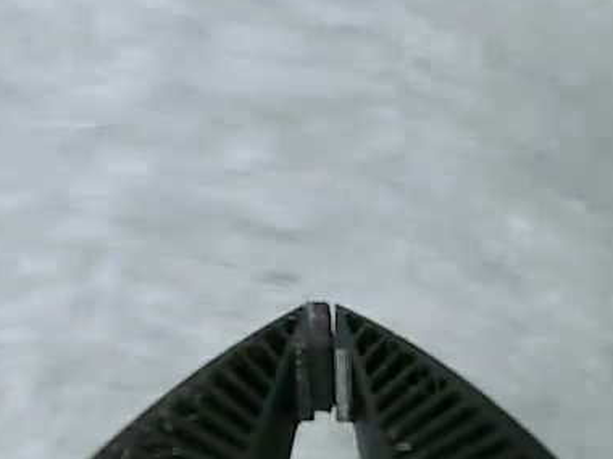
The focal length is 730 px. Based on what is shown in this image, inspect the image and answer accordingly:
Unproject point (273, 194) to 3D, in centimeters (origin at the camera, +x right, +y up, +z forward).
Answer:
(-1.0, 1.1, 22.5)

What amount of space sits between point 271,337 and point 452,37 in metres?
0.13

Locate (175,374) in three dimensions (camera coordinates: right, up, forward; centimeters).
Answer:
(-4.1, -4.6, 23.7)

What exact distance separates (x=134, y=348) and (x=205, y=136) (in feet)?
0.23

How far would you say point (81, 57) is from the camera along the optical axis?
0.22 m

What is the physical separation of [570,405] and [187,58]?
0.538 ft

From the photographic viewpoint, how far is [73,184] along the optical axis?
0.733ft

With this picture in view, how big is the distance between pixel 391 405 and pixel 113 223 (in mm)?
141

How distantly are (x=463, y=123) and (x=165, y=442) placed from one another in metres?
0.15

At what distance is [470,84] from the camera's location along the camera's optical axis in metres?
0.22

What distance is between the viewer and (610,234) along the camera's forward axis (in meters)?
0.23

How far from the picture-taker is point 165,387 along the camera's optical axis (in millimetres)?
238

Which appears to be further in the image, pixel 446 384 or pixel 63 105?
pixel 63 105

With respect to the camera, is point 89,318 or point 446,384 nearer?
point 446,384

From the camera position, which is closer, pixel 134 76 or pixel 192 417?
pixel 192 417

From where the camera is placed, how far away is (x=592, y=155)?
22.2cm

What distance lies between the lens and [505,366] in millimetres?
237

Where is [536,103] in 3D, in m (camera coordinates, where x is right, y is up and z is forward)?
(0.070, 0.038, 0.218)

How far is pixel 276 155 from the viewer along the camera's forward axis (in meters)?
0.22

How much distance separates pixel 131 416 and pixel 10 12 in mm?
127

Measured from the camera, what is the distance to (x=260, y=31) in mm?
215
